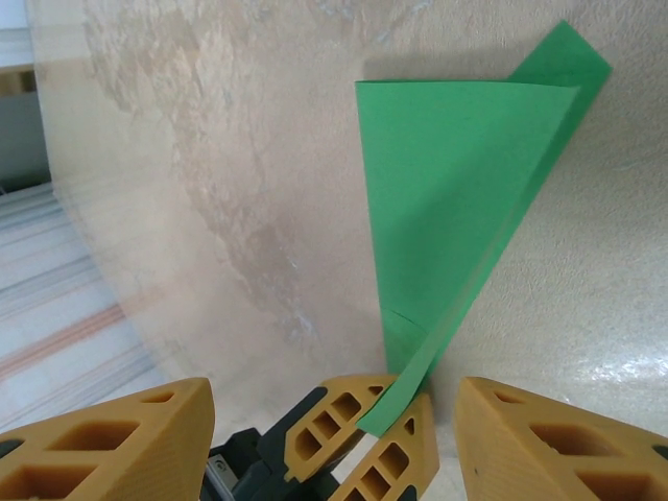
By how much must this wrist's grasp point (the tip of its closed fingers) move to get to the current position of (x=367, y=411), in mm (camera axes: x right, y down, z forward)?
(15, 37, 83)

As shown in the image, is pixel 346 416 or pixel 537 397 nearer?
pixel 537 397

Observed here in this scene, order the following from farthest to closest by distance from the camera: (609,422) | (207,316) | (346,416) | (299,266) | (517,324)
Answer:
(207,316)
(299,266)
(346,416)
(517,324)
(609,422)

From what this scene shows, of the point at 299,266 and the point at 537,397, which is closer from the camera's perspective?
the point at 537,397

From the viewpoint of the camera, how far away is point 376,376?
0.188 meters

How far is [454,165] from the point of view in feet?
0.459

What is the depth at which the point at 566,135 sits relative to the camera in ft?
0.368

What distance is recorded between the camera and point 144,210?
0.398m

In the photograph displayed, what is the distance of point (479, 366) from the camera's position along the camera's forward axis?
17.1cm

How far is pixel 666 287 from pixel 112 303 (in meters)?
0.785

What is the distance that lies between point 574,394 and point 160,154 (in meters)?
0.304

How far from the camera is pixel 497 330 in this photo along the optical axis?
15.6 centimetres

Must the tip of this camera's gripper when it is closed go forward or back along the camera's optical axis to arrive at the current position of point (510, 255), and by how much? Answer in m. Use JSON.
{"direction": "forward", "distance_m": 0.046}

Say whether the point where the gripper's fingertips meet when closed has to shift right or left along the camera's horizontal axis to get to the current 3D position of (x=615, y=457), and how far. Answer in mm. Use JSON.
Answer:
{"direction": "right", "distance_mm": 41}

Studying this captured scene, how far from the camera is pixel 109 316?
0.717 m

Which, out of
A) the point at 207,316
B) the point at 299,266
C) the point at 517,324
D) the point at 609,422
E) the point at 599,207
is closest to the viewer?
the point at 609,422

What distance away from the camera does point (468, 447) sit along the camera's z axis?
0.086 metres

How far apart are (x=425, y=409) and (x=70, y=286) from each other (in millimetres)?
721

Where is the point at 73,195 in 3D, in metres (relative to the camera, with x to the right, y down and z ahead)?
(-0.385, -0.078, 0.609)

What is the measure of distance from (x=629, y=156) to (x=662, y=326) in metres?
0.050

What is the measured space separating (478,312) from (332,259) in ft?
0.264

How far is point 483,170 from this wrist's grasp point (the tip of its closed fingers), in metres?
0.086

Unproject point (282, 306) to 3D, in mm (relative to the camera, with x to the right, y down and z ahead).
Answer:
(-33, 39, 274)

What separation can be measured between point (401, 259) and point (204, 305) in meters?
0.262

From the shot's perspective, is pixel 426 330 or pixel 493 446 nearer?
pixel 493 446

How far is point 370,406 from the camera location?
18.1 cm

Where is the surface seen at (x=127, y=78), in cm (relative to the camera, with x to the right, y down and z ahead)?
(-15.0, -12.5, 30.1)
